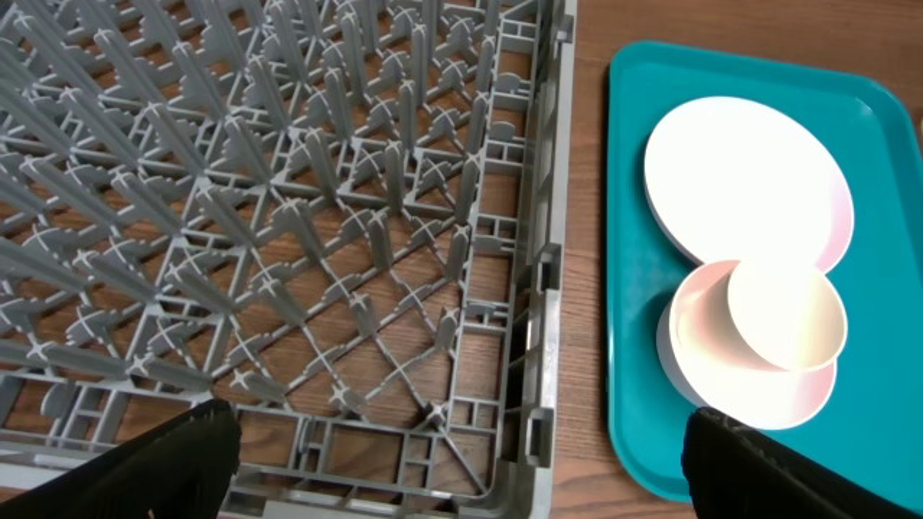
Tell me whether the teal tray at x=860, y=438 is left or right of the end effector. right
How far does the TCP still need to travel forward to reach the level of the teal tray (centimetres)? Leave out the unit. 18.8
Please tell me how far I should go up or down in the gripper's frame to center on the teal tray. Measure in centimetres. 20.6 down
